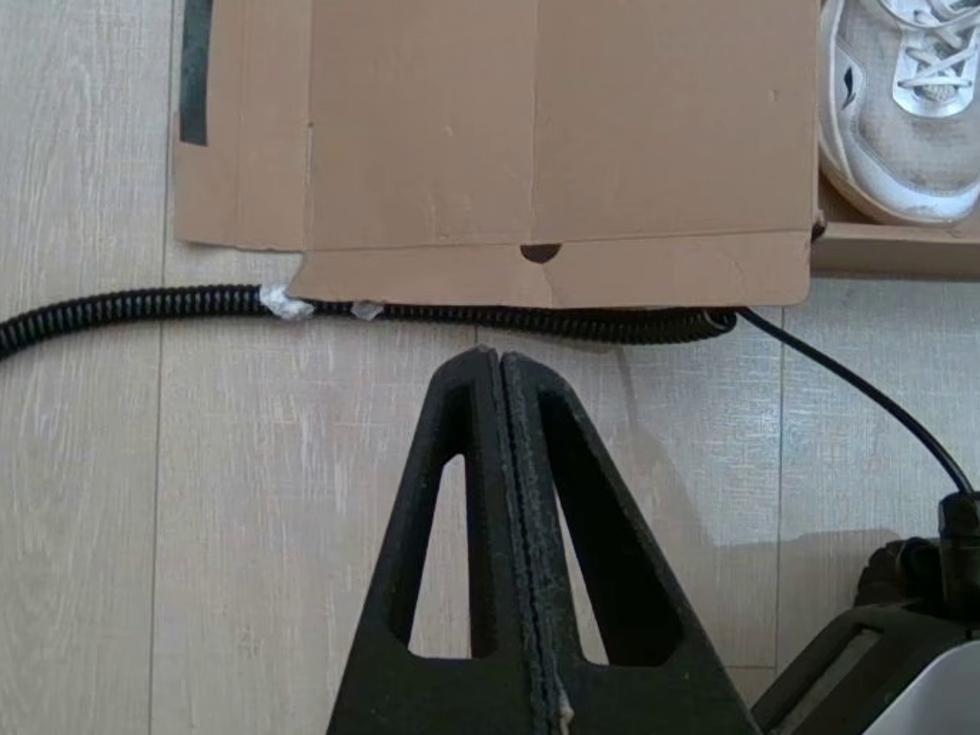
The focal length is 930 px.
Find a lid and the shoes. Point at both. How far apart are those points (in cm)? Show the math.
Lid: pixel (558, 82), depth ~ 56.1 cm
Shoes: pixel (942, 124), depth ~ 56.6 cm
Gap across the image ~ 24.1 cm
Depth gap = 56.6 - 56.1 = 0.5 cm
Total distance = sqrt(gap across the image**2 + depth gap**2) = sqrt(24.1**2 + 0.5**2) = 24.1 cm
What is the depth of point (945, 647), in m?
0.38
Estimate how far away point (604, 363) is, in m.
0.62
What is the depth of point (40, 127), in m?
0.61
